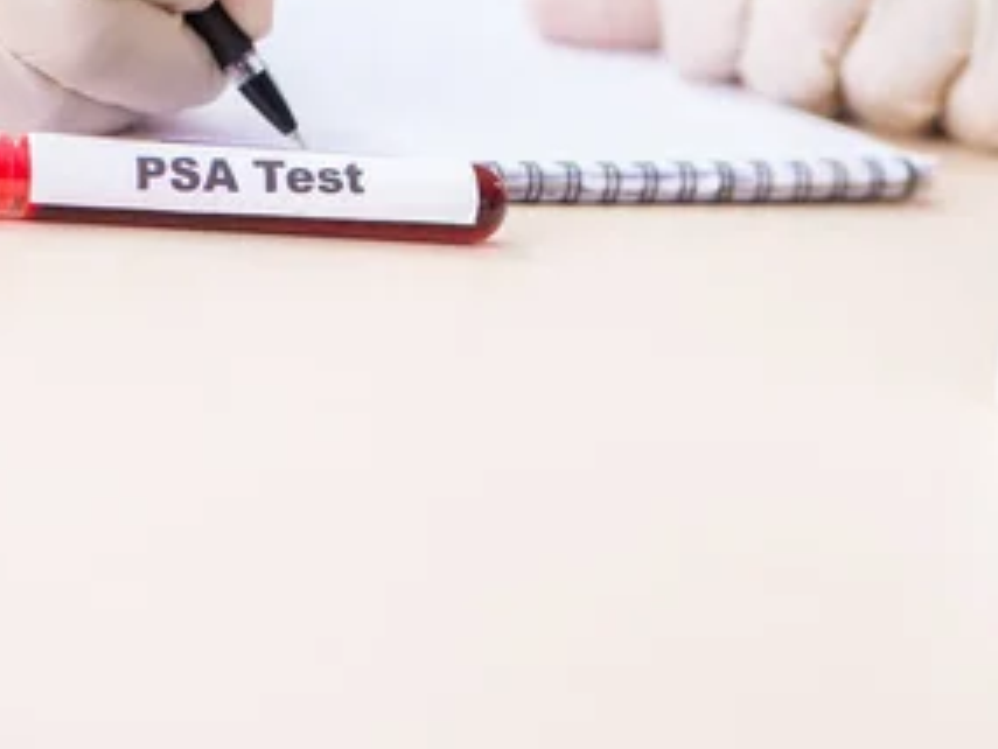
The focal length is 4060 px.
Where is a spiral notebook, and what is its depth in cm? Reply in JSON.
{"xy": [499, 82], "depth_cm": 80.7}
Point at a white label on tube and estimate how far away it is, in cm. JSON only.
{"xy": [250, 183], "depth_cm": 70.5}
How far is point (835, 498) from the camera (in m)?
0.622
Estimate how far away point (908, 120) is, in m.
0.809
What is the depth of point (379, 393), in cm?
64.5
